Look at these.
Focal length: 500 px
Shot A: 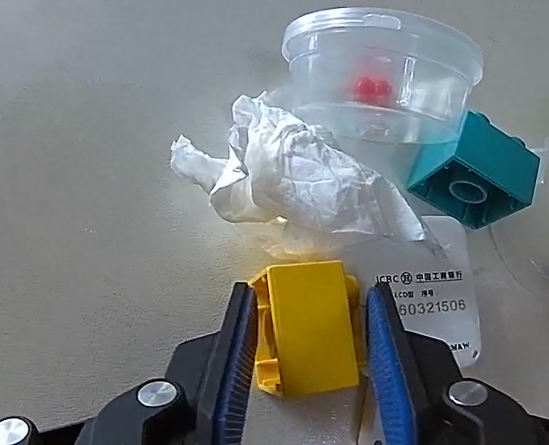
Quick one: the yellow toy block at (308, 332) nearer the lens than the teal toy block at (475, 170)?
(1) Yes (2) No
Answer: (1) Yes
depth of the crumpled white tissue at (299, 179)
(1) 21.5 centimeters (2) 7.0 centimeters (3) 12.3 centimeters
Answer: (3) 12.3 centimeters
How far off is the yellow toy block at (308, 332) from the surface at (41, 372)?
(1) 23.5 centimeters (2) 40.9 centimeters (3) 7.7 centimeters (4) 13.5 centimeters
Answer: (3) 7.7 centimeters
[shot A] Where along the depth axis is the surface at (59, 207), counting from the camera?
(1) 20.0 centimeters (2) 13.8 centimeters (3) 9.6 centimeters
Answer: (2) 13.8 centimeters
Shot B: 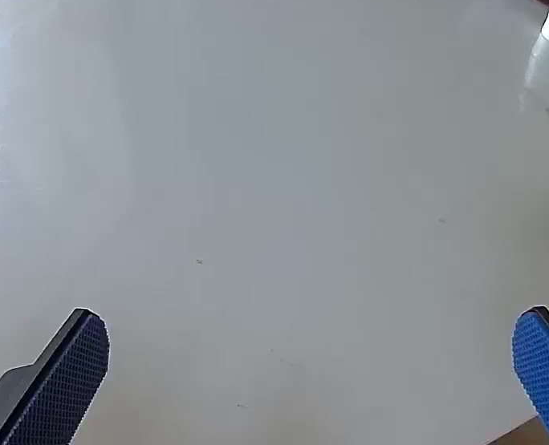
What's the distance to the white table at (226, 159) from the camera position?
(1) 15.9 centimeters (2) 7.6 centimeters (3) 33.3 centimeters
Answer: (3) 33.3 centimeters
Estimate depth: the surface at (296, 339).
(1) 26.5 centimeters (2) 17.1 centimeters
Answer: (1) 26.5 centimeters
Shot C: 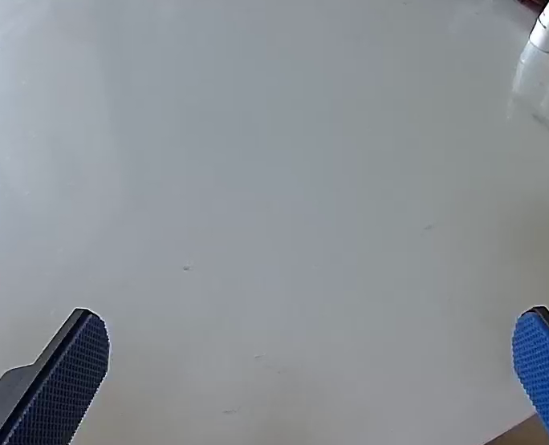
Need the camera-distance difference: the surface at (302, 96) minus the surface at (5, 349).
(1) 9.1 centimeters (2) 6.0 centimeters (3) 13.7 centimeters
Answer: (3) 13.7 centimeters
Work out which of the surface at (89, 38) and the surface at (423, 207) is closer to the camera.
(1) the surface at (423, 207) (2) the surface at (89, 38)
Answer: (1) the surface at (423, 207)
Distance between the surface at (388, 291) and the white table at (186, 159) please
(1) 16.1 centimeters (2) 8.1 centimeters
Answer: (1) 16.1 centimeters
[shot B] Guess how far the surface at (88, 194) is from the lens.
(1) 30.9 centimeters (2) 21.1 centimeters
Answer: (1) 30.9 centimeters
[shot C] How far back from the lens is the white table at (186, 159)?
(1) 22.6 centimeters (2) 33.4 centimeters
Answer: (2) 33.4 centimeters
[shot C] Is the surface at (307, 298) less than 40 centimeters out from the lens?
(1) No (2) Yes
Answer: (2) Yes
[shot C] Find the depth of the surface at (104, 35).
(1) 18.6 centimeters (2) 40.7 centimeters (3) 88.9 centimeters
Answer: (2) 40.7 centimeters
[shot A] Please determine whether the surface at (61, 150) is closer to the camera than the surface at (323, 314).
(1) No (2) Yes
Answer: (1) No
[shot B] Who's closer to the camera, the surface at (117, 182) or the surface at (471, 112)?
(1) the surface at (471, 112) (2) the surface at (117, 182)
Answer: (2) the surface at (117, 182)
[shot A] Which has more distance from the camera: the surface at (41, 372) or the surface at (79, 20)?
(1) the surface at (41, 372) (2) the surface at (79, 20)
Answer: (2) the surface at (79, 20)
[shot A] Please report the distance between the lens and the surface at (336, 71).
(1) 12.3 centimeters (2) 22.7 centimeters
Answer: (1) 12.3 centimeters
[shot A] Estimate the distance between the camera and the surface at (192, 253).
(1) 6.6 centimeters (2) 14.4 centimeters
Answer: (2) 14.4 centimeters
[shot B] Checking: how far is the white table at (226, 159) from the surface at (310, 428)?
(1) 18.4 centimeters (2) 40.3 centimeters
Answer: (1) 18.4 centimeters
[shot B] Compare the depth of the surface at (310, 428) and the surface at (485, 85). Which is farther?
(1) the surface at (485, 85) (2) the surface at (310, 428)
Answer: (1) the surface at (485, 85)
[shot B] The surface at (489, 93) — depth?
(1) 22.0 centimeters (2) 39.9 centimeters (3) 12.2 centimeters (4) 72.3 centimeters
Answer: (2) 39.9 centimeters
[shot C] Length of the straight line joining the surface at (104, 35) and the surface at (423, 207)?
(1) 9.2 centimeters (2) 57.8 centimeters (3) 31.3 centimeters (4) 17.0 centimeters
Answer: (3) 31.3 centimeters
